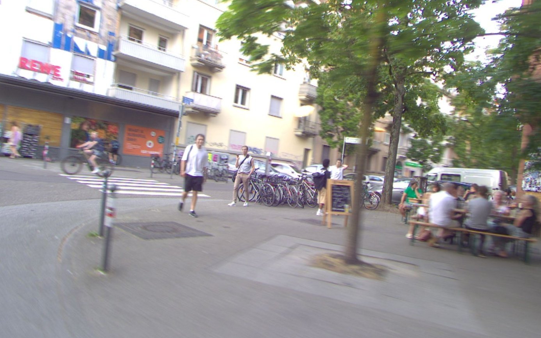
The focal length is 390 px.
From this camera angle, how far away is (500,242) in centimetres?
764

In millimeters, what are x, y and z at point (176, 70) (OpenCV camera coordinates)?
(-6055, -6149, 24707)

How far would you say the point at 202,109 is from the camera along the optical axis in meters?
26.5

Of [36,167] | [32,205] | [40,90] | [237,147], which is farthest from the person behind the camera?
[237,147]

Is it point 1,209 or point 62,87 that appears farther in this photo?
point 62,87

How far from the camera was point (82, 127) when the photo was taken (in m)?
21.6

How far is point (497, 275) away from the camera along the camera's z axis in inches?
244

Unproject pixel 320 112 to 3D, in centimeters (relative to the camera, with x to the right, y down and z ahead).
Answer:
(423, -462, 3254)

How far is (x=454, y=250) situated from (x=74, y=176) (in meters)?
13.1

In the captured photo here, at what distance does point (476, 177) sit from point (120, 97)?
2069 centimetres

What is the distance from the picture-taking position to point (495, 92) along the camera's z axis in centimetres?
724

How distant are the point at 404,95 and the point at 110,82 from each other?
16.5 m

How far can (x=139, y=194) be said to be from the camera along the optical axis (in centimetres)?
1218

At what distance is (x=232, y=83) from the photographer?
2938 centimetres

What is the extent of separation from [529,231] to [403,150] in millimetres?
44441

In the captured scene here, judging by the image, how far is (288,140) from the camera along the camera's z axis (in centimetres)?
3466

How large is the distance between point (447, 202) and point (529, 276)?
180 centimetres

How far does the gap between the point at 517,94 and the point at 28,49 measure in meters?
21.6

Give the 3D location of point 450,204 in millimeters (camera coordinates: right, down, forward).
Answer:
(3496, 670, 7584)

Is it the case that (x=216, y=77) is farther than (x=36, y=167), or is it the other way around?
(x=216, y=77)

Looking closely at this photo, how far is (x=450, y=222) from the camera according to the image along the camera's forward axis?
764cm

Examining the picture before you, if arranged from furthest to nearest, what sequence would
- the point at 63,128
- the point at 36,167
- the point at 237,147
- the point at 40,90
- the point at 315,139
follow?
the point at 315,139 → the point at 237,147 → the point at 63,128 → the point at 40,90 → the point at 36,167

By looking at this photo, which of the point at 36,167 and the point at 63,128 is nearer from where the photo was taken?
the point at 36,167
